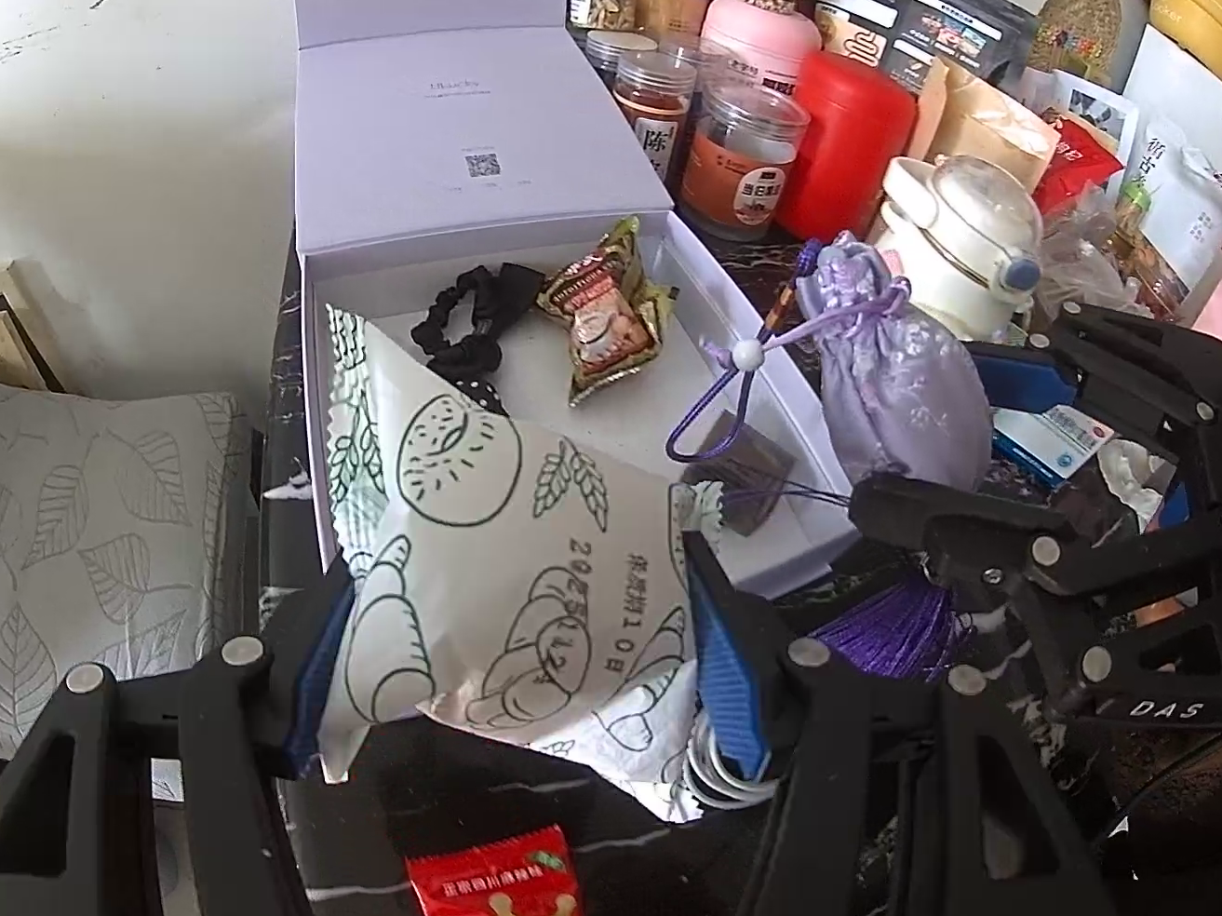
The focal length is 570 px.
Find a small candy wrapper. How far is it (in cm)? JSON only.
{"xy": [615, 314], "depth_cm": 28.9}
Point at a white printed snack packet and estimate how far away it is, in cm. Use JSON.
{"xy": [522, 603], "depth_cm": 7.9}
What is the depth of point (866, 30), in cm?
37.9
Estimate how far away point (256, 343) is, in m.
0.709
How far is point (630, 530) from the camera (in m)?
0.095
